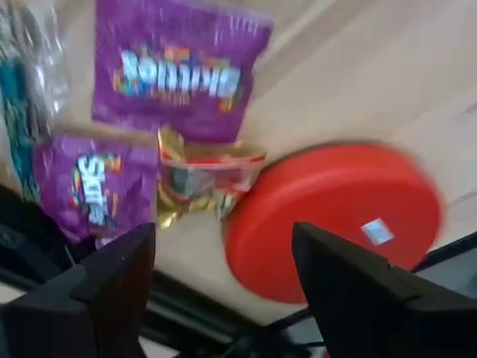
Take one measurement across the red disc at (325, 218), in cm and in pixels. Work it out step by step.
Physical span ≈ 12.9 cm
Endpoints: (224, 252), (432, 184)
Span in pixels = √((432 - 224)² + (252 - 184)²) = 219 px
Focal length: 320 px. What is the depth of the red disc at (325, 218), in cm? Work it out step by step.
Depth = focal length · physical span / span in pixels = 320 · 12.9 / 219 = 18.8 cm
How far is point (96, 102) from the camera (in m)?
0.167
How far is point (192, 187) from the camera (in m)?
0.179
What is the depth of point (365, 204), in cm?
18.8
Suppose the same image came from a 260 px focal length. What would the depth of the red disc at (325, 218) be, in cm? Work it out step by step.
Depth = focal length · physical span / span in pixels = 260 · 12.9 / 219 = 15.3 cm
